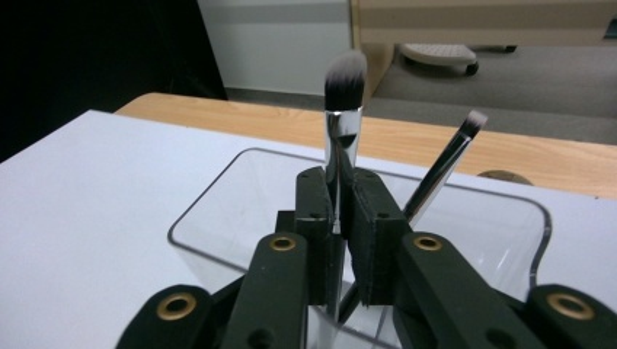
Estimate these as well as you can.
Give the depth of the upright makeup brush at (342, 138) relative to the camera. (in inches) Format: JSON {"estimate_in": 3.6}
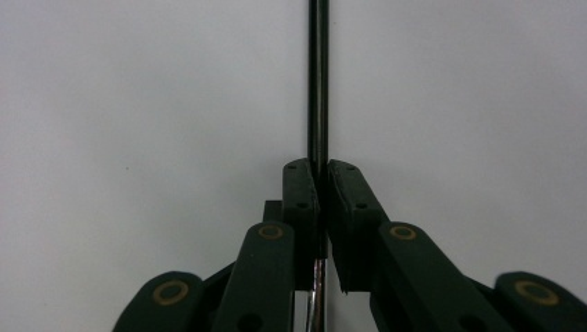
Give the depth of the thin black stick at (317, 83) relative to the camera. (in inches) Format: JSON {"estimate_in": 4.2}
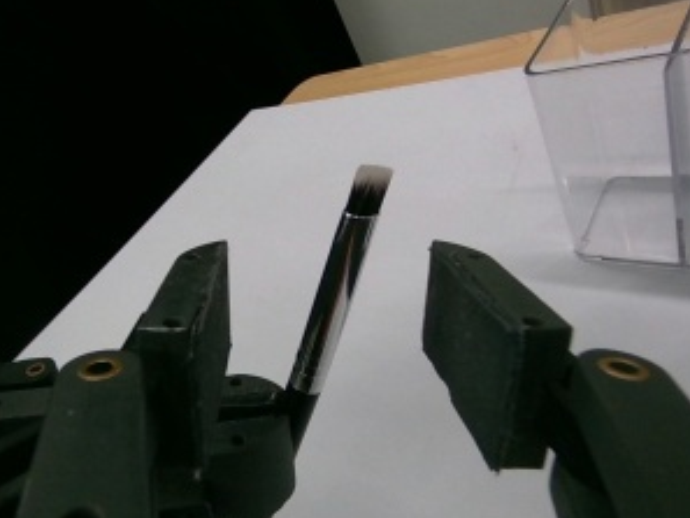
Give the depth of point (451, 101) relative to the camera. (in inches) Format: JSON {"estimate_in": 16.0}
